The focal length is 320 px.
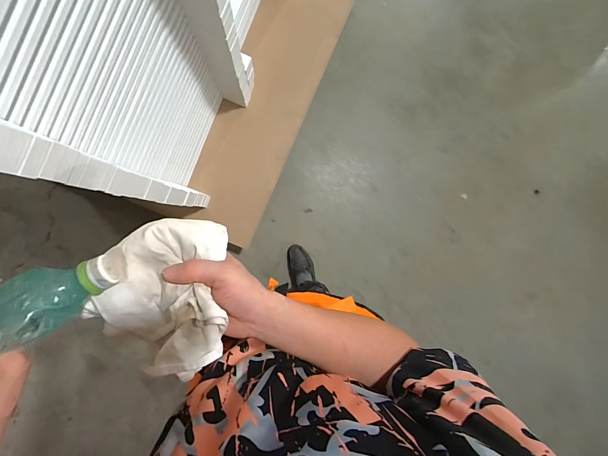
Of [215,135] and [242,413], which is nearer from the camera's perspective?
[242,413]

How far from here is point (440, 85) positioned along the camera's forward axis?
1.369 metres

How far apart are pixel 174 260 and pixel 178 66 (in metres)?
0.649

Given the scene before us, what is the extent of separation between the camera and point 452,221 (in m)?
1.444

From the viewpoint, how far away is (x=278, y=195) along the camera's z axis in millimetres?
1337

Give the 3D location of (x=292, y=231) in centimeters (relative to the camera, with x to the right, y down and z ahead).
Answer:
(-4.8, 1.3, 134.4)

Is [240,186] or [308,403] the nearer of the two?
[308,403]

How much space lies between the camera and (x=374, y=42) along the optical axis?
1.435 meters

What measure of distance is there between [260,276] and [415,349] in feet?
3.346

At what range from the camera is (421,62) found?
4.593 ft

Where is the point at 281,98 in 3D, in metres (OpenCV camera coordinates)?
(-0.083, -0.488, 1.194)

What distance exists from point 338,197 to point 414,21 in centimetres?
83.0

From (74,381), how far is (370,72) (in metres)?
1.807

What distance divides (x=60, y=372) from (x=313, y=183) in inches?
48.74

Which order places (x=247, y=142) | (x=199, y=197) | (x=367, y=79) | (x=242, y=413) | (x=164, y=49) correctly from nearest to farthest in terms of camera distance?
1. (x=242, y=413)
2. (x=164, y=49)
3. (x=199, y=197)
4. (x=247, y=142)
5. (x=367, y=79)

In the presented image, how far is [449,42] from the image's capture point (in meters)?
1.339

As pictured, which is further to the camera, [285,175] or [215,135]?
[285,175]

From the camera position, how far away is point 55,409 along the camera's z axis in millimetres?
1244

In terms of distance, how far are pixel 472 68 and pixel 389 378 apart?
152.7cm

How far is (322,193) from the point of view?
1342 mm

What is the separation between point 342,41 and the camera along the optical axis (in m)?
1.419

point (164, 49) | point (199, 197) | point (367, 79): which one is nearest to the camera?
point (164, 49)

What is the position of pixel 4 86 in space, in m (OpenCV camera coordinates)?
(-0.362, -0.171, 0.384)
